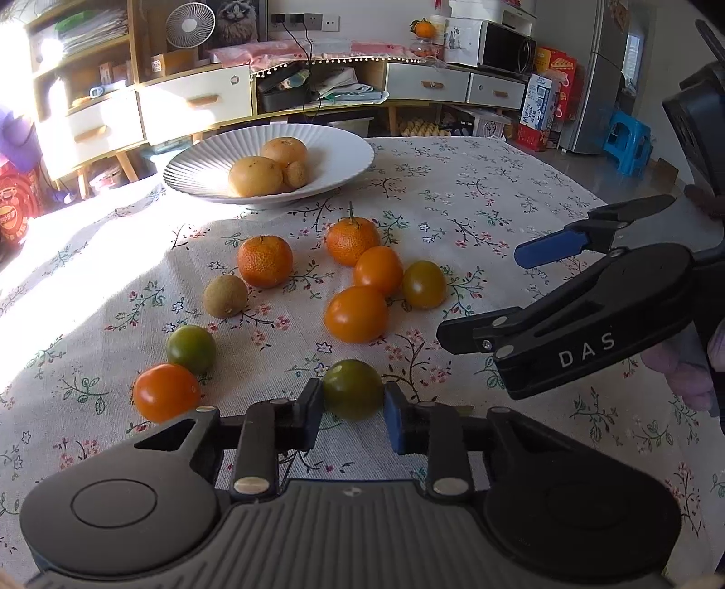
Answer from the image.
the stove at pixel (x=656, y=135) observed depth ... no stove in view
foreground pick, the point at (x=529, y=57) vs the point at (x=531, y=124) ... the point at (x=529, y=57)
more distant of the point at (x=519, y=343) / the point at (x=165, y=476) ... the point at (x=519, y=343)
